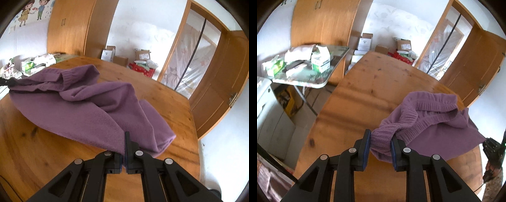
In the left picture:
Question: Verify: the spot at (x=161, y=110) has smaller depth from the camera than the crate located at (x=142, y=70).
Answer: Yes.

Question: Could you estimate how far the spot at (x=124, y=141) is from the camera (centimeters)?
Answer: 9.6 cm.

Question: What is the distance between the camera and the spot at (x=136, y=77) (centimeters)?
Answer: 47.0 cm.

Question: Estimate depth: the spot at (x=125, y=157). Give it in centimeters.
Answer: 8.0 cm.

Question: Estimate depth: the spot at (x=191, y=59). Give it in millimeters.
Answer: 1213 mm.

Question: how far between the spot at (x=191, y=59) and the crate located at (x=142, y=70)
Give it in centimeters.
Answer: 104.1 cm.

